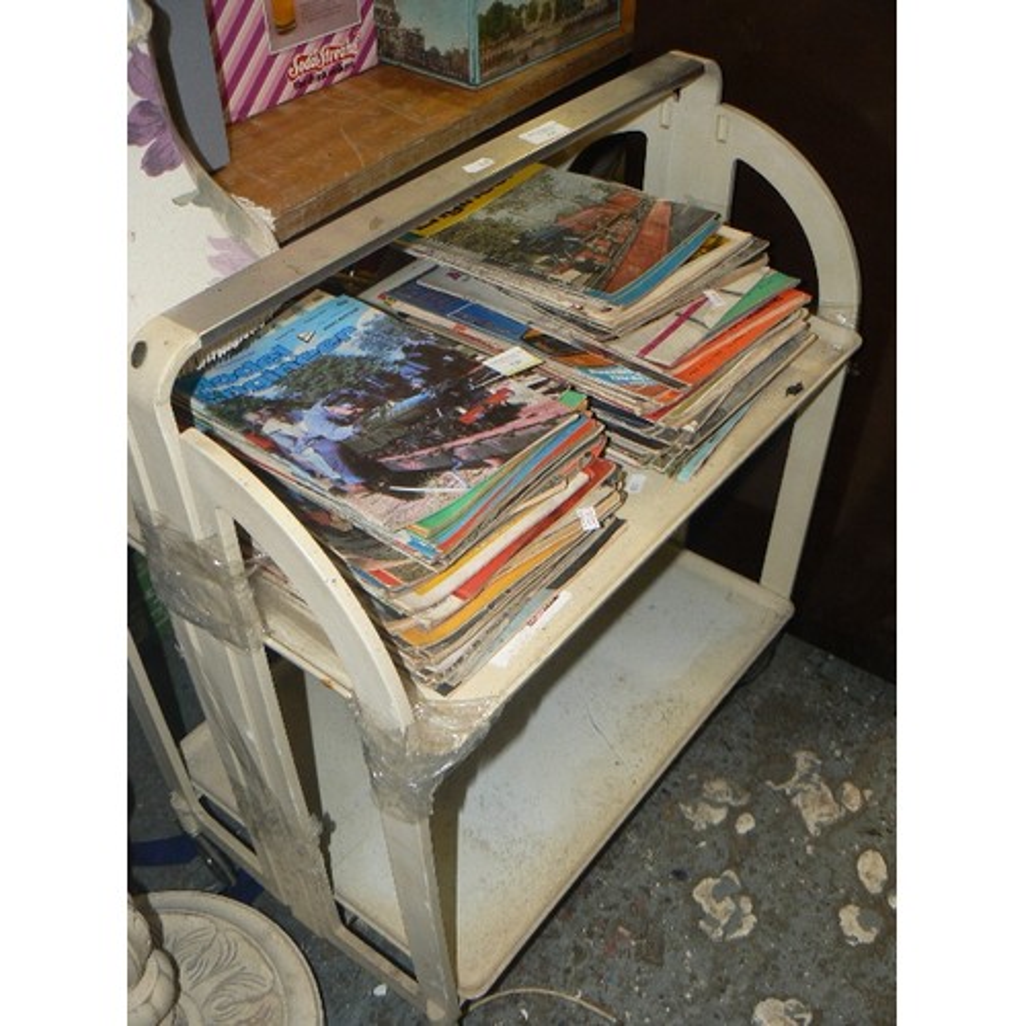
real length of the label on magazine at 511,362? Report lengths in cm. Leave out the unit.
4.5

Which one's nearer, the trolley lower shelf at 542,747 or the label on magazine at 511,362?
label on magazine

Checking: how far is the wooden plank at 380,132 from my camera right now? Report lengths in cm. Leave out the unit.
143.4

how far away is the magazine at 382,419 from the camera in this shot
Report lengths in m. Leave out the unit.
1.228

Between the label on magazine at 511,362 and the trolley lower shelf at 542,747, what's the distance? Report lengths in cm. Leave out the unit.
49.2

